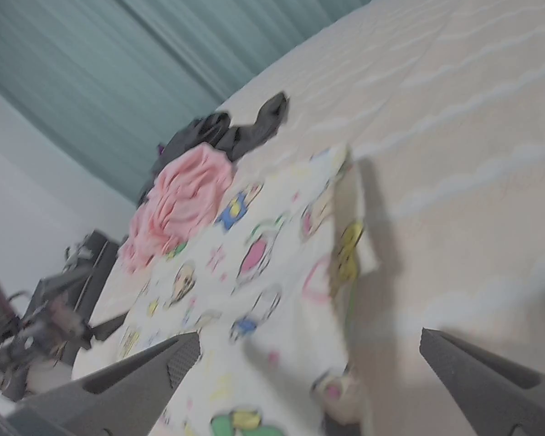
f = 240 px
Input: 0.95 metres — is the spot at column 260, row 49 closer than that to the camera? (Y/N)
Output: N
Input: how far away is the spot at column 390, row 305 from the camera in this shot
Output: 0.113 metres
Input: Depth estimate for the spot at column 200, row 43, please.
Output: 1.241 metres
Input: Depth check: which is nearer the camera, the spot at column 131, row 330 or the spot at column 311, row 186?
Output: The spot at column 311, row 186
